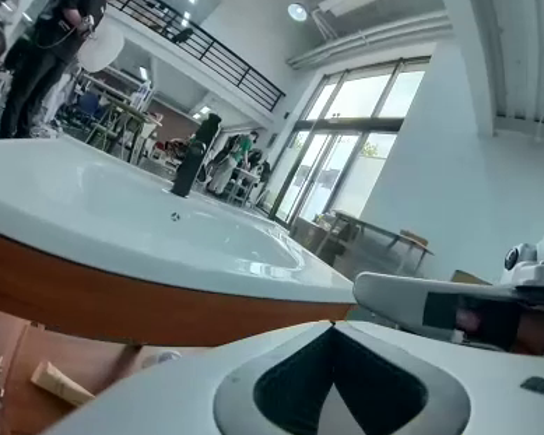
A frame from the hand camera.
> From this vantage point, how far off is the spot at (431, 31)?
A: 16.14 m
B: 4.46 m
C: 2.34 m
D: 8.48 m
C
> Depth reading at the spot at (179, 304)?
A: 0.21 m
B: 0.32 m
A
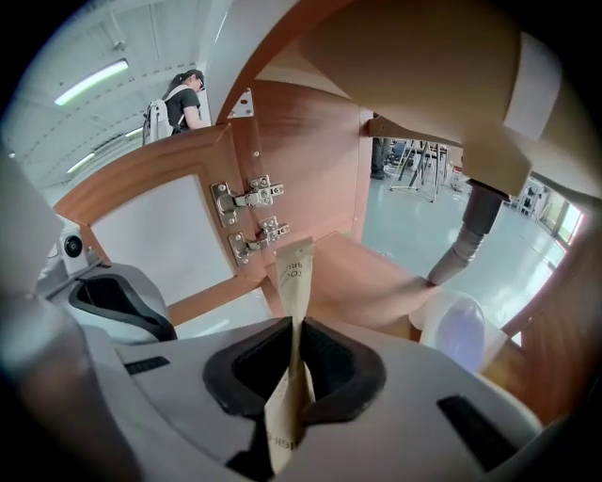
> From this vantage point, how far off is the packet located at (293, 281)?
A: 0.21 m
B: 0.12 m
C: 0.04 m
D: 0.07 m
B
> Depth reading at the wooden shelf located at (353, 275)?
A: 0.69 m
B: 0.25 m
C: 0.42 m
B
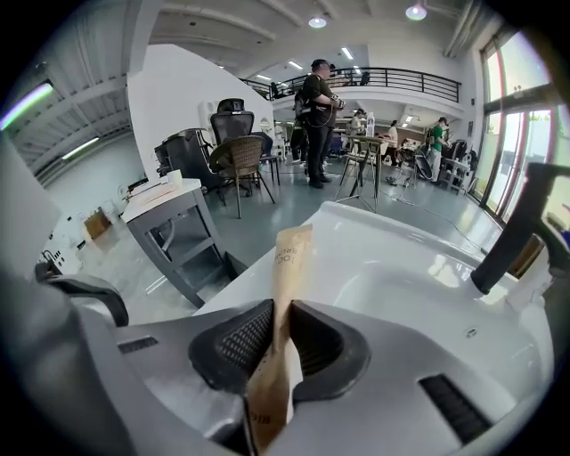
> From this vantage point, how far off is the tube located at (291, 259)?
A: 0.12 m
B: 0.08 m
A
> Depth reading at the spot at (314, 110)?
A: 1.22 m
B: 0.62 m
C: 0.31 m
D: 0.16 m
A
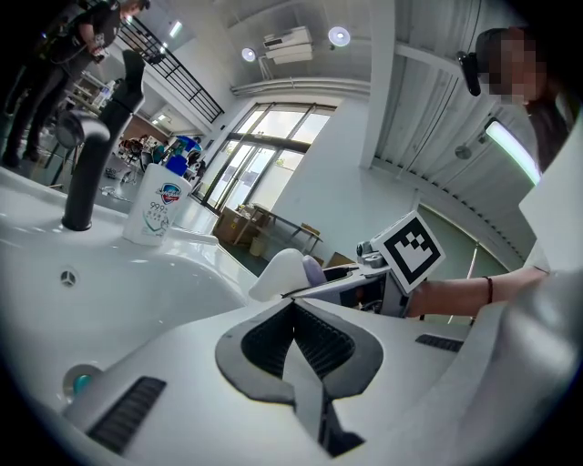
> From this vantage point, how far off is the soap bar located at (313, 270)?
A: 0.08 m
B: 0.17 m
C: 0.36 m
B
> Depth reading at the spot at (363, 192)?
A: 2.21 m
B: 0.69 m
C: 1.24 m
A
